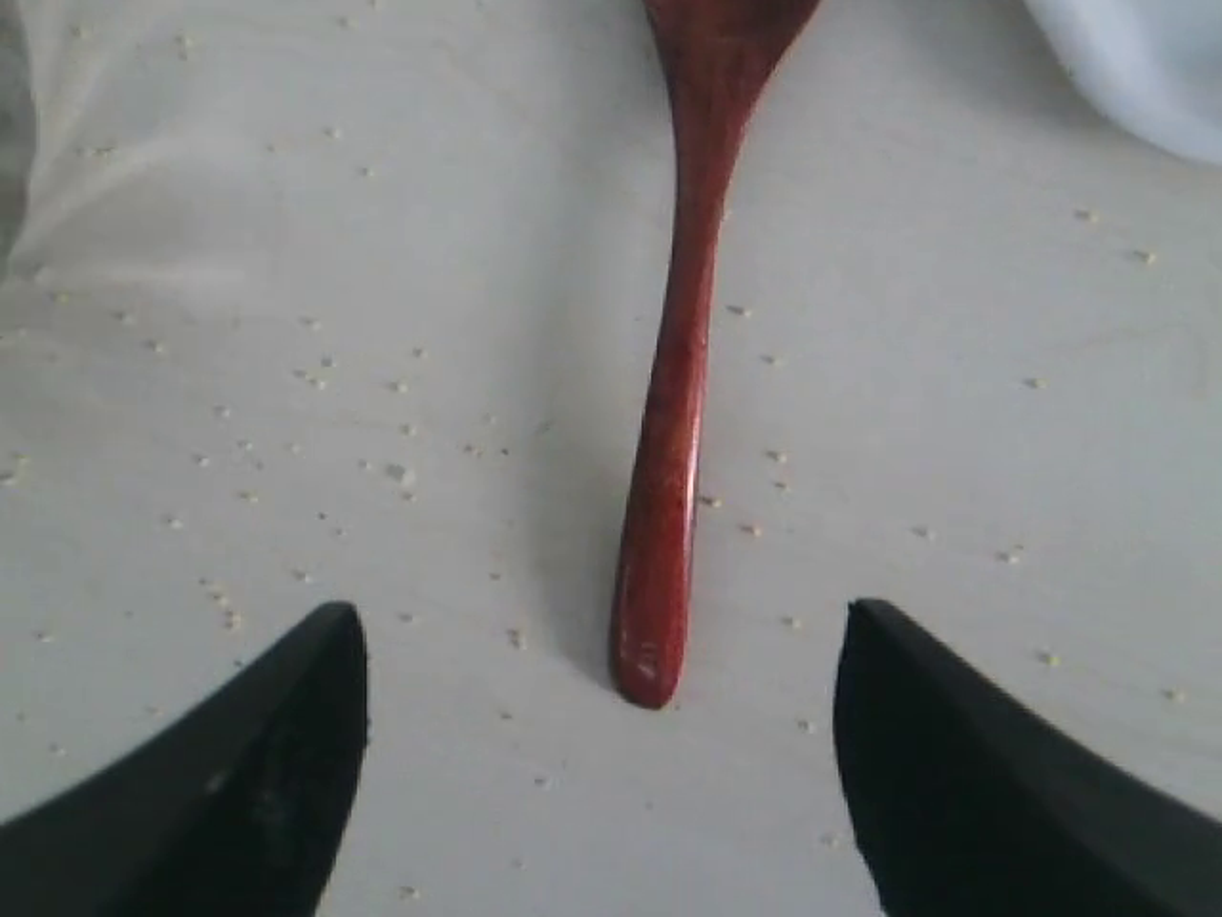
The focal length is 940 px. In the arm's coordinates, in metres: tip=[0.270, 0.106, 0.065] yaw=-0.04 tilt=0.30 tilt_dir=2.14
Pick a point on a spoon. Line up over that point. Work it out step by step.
Spoon: pixel (718, 46)
Going straight down, the gripper lands at: (659, 543)
Error right in the picture ≈ 0.008 m
Error up in the picture ≈ 0.094 m
Picture right, in the arm's axes = (cos(yaw), sin(yaw)) = (cos(-0.04), sin(-0.04)) = (0.999, -0.040)
Picture up, in the arm's axes = (-sin(yaw), cos(yaw)) = (0.040, 0.999)
Move = error right × picture right + error up × picture up = 0.008 × (0.999, -0.040) + 0.094 × (0.040, 0.999) = (0.012, 0.094) m
Target = tip + move = (0.270, 0.106) + (0.012, 0.094) = (0.282, 0.200) m
Distance to move = √(0.012² + 0.094²) = 0.095 m
Lined up before moving (within 0.02 m)? 0.095 ≥ 0.02, so no
